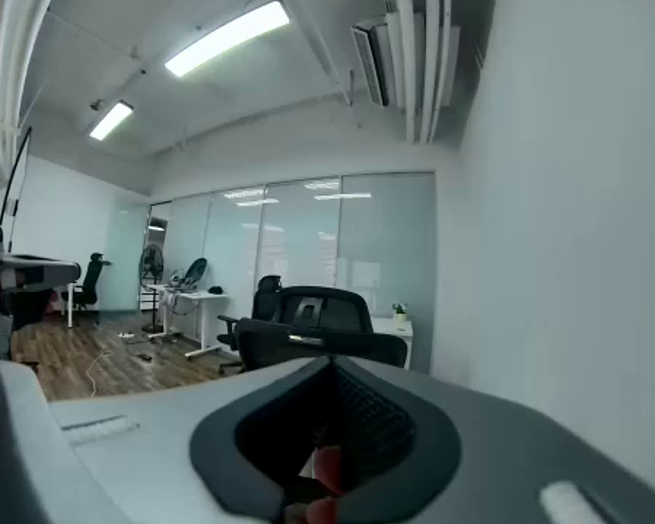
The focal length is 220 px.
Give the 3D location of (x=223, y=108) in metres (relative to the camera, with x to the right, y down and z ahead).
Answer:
(-1.482, -2.144, 2.579)

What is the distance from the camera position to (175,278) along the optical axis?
2.691 meters

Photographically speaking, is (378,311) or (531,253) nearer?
(531,253)

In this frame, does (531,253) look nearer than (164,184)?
Yes

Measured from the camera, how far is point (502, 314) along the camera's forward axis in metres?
1.044

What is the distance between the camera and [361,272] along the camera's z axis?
7.592 feet

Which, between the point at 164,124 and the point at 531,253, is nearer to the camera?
the point at 531,253

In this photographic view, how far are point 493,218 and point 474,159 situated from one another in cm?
65.6

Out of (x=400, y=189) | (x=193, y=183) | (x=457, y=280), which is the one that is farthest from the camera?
(x=193, y=183)

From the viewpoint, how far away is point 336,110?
8.385 feet

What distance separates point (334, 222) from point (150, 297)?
4.015 m

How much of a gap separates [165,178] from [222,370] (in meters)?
3.828

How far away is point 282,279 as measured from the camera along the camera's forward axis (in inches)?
103.26

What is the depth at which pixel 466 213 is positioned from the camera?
6.394 feet

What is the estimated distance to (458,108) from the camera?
1.813 m

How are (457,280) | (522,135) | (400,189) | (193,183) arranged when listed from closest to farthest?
(522,135) → (457,280) → (400,189) → (193,183)

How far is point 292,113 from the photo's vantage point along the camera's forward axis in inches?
109.78

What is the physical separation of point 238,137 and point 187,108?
0.894 meters

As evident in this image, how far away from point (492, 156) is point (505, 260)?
2.333 feet

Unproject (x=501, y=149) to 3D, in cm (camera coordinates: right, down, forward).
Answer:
(104.5, -67.3, 102.5)

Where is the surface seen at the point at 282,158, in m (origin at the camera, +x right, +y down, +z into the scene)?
(-0.613, -1.382, 2.759)

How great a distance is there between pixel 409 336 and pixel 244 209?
2572 mm

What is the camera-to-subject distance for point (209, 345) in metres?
2.755
